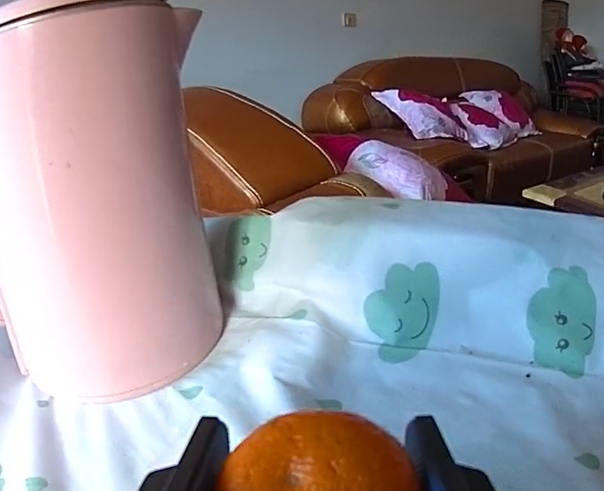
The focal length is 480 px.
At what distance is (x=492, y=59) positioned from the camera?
3.445m

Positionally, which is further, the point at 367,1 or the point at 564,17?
the point at 564,17

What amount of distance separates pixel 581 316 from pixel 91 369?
278 millimetres

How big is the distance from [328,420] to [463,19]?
12.243ft

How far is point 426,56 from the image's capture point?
119.75 inches

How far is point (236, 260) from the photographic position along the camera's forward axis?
1.088ft

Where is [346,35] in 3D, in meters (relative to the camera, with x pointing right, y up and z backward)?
(0.259, 1.272, -2.654)

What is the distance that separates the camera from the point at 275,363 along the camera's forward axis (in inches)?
10.01

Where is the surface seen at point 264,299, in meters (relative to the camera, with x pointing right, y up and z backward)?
(-0.025, -0.035, -0.313)

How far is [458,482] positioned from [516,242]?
21.1cm

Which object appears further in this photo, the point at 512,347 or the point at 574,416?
the point at 512,347

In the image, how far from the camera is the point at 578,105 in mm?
3359

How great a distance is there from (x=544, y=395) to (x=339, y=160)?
3.893ft

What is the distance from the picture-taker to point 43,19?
171mm

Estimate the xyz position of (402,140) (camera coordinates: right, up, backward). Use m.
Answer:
(0.454, 0.489, -2.121)

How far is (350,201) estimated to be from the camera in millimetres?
332

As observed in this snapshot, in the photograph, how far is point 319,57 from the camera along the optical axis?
2593 mm

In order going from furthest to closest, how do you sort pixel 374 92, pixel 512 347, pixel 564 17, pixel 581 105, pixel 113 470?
pixel 564 17 → pixel 581 105 → pixel 374 92 → pixel 512 347 → pixel 113 470

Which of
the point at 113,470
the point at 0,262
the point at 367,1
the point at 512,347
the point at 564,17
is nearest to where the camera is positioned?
the point at 113,470

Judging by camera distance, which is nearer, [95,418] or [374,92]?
[95,418]

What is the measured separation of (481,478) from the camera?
3.20 inches

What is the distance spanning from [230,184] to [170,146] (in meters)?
0.840

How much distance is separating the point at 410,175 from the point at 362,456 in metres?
1.241
